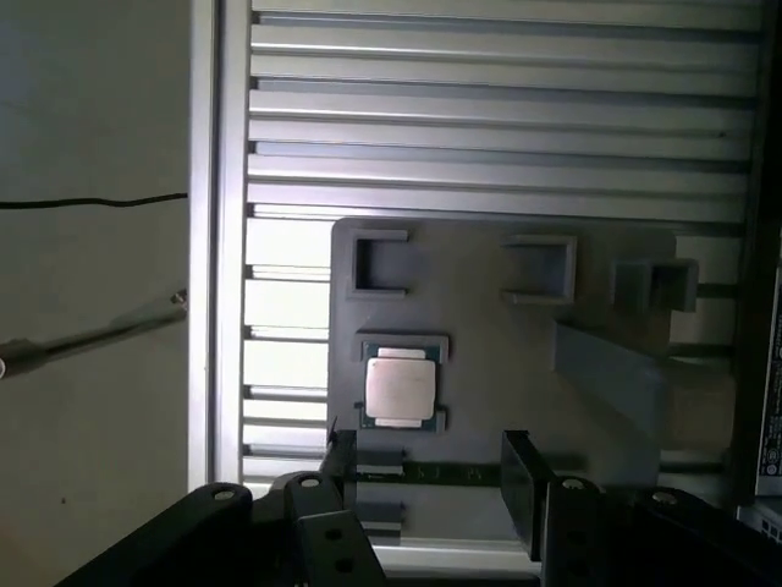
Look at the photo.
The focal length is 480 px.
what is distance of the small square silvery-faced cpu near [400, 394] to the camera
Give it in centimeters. 29.5 cm
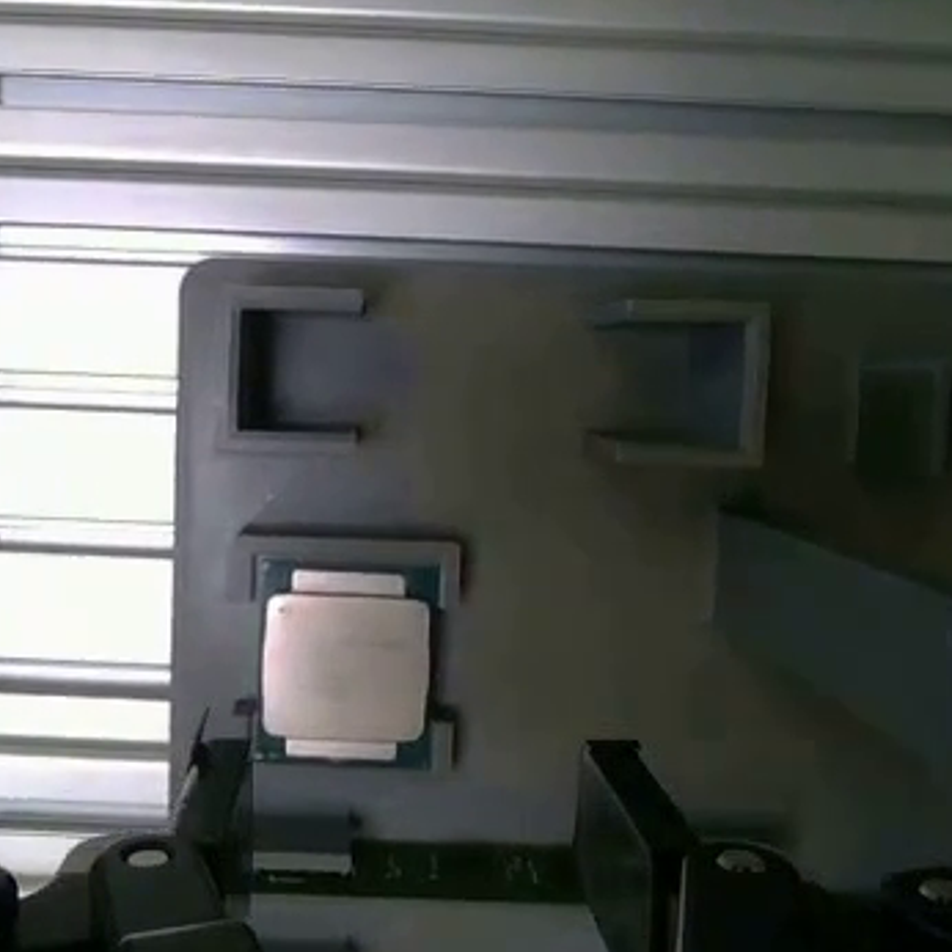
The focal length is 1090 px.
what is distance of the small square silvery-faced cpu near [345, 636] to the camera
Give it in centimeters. 27.6 cm
